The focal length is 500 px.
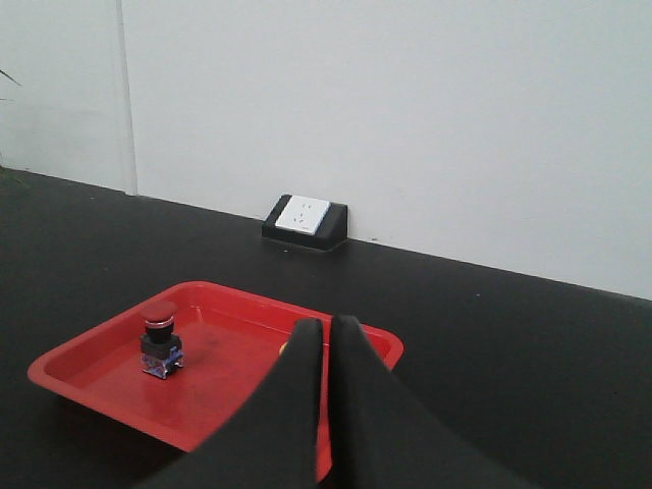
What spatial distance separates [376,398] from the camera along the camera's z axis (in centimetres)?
8.1

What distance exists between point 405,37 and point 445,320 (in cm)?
47.5

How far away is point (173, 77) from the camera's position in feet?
3.599

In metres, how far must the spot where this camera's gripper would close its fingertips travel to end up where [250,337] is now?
0.534

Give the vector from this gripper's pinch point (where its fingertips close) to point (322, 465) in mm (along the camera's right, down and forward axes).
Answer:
(-2, 160, 286)

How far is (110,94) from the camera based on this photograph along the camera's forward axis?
1.195 m

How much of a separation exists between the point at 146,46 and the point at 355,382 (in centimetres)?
117.1

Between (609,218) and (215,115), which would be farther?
(215,115)

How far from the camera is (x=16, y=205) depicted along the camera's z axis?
1131mm

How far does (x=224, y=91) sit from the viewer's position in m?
1.047

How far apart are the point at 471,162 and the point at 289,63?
0.389 m

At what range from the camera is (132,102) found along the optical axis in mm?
1171

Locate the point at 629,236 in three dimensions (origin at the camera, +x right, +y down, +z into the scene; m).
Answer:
(0.471, 0.014, 0.785)

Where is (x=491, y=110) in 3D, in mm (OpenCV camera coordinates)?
(271, -191, 822)

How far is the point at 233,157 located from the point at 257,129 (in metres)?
0.089

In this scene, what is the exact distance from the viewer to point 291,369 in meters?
0.091

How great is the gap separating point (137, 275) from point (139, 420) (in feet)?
1.282

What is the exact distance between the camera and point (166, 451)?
0.456 m

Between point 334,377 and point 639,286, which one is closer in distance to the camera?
point 334,377

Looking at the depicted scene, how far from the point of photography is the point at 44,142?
1353mm

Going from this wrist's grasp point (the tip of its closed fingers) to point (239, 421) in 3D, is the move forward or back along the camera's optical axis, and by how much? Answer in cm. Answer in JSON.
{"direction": "back", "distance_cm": 4.5}

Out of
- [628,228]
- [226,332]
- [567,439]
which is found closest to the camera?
[567,439]

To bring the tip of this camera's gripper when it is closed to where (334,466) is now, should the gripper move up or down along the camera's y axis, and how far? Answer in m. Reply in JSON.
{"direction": "down", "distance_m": 0.020}

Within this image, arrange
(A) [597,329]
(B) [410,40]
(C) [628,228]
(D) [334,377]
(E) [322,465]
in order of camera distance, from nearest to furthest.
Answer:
(D) [334,377] < (E) [322,465] < (A) [597,329] < (C) [628,228] < (B) [410,40]

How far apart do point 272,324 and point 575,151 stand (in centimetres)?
53.2

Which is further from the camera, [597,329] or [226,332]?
[597,329]

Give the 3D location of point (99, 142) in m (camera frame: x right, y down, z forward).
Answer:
(-0.559, -0.213, 1.260)
